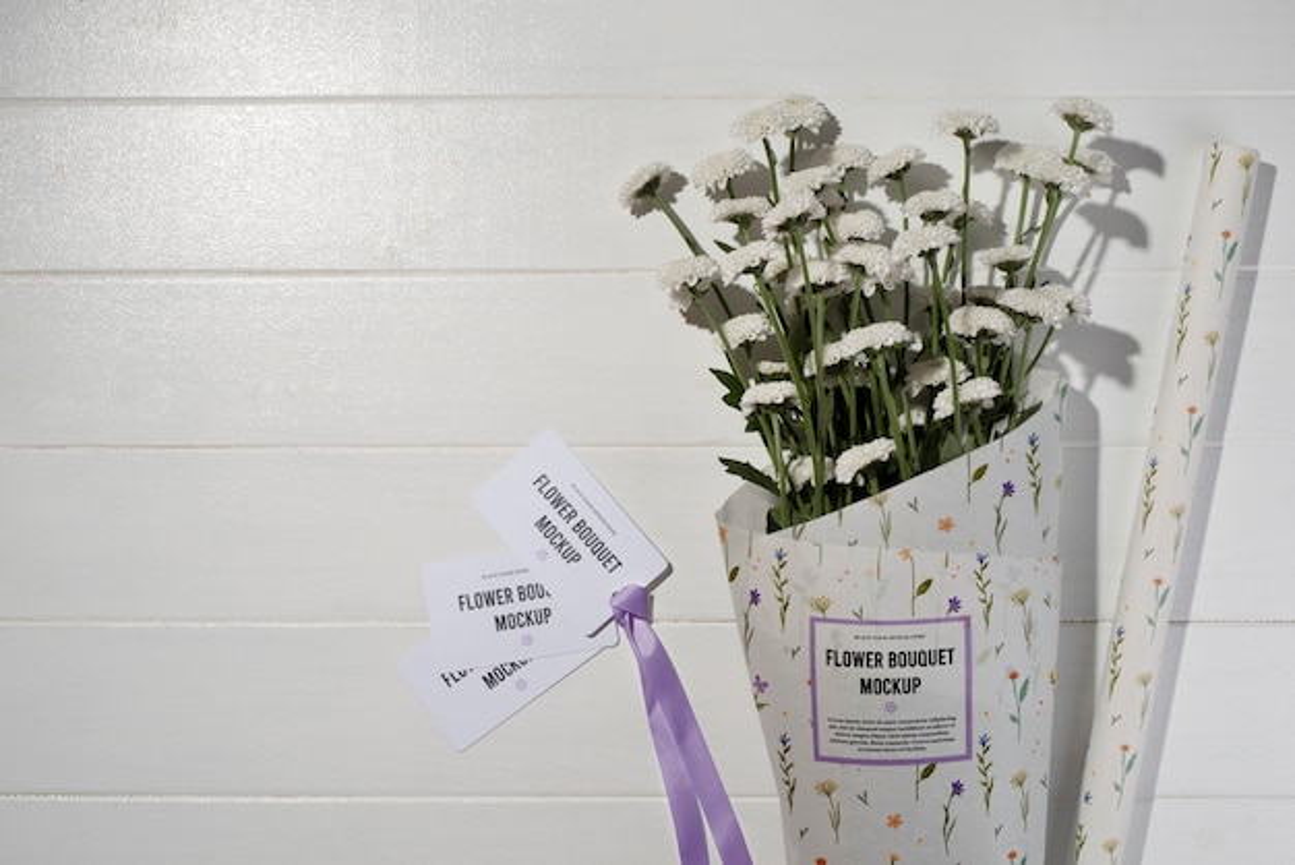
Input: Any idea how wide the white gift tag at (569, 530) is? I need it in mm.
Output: 57
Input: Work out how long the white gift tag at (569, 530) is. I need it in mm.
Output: 87
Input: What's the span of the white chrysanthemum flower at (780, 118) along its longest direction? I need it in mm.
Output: 46
